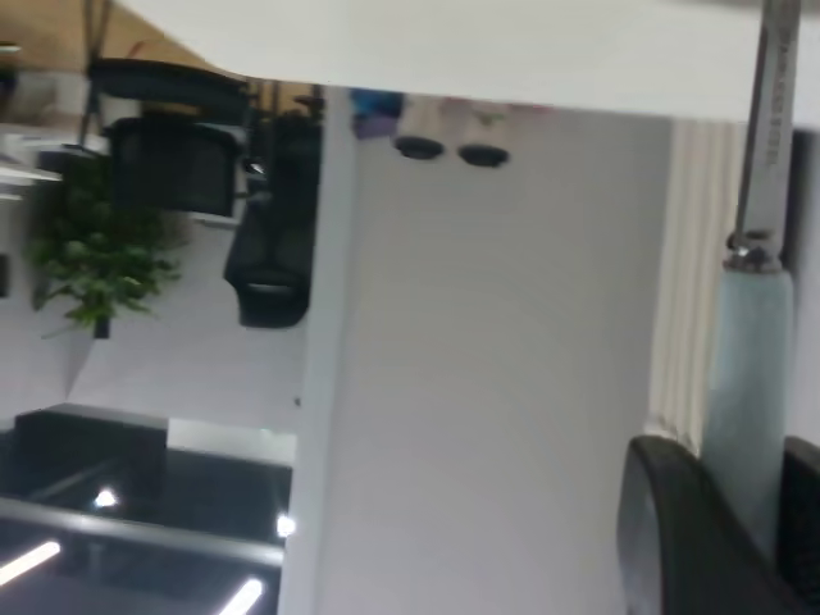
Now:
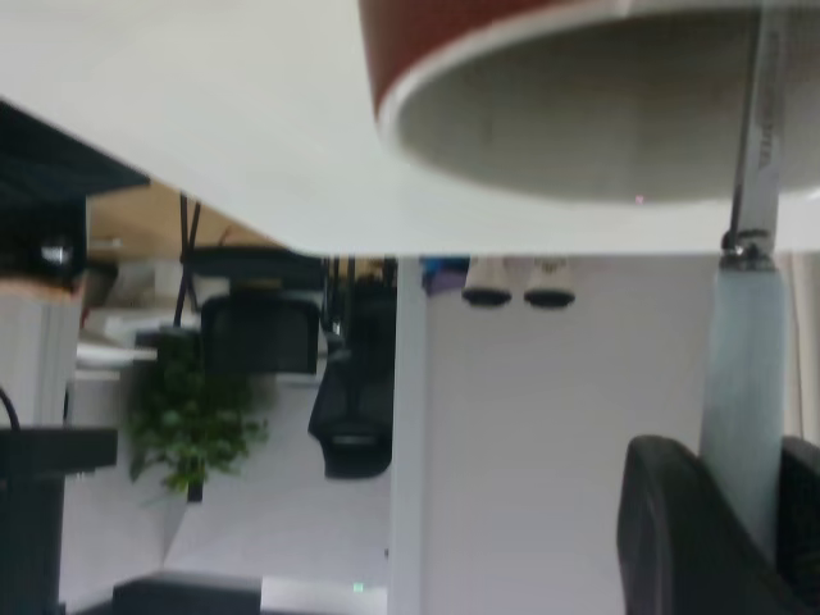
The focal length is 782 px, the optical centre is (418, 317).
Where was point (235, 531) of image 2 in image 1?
[143, 367]
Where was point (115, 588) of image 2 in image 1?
[18, 419]
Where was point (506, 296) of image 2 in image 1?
[439, 149]
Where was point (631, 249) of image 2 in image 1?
[590, 100]
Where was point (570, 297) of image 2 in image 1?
[505, 156]
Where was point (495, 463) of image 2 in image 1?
[412, 319]
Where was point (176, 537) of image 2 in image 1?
[81, 369]
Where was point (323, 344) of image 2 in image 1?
[242, 183]
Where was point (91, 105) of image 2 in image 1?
out of view
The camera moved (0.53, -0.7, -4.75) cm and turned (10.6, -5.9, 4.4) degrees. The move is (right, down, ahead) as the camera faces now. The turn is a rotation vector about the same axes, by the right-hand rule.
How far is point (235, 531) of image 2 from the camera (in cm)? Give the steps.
Match in image 1: (143, 367)
Lens distortion: small
Corrected for the turn = (143, 367) rotated by (-10.6, 5.9, -4.4) degrees = (234, 530)
Shift in x = 234 - 235 = -1 px, too small to triangulate
Depth by eye ≈ 548.6 cm
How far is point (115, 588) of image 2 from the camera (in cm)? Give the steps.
Match in image 1: (18, 419)
Lens distortion: small
Corrected for the turn = (18, 419) rotated by (-10.6, 5.9, -4.4) degrees = (114, 591)
Shift in y = 591 - 588 = 3 px, too small to triangulate
Depth by eye ≈ 552.9 cm
